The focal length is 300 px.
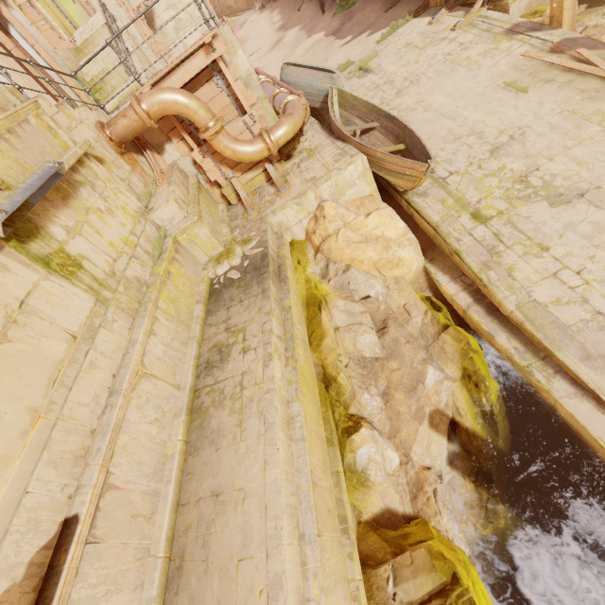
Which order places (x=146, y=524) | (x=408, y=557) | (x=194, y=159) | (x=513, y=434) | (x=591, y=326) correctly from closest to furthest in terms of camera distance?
1. (x=146, y=524)
2. (x=408, y=557)
3. (x=591, y=326)
4. (x=513, y=434)
5. (x=194, y=159)

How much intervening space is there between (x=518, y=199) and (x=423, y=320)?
3268 millimetres

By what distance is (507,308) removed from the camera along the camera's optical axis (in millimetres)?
5664

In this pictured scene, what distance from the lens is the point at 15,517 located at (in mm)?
2875

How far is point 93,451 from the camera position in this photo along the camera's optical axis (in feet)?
11.9

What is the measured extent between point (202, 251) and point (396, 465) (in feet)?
19.7

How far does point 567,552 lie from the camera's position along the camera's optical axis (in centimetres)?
464

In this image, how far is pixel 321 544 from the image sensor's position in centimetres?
366

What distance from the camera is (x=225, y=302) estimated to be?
638 centimetres

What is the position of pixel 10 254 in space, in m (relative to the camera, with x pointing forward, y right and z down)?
(3.82, -3.68, -0.60)

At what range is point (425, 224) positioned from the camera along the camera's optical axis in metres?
7.44

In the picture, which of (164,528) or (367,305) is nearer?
(164,528)

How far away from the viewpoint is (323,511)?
4.02m

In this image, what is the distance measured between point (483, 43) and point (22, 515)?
47.0 feet

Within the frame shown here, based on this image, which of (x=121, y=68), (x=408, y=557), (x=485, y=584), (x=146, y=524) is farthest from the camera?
(x=121, y=68)

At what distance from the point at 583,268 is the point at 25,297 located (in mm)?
8624

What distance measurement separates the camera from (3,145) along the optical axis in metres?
4.30

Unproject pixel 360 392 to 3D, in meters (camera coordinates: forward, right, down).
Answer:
(5.46, 1.05, 1.63)

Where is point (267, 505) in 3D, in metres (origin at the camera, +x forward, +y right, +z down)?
(3.53, -0.40, 2.37)

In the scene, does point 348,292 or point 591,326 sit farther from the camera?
point 348,292

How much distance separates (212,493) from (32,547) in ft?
5.79

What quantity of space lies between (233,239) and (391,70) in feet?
28.5

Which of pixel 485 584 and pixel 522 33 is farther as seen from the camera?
pixel 522 33
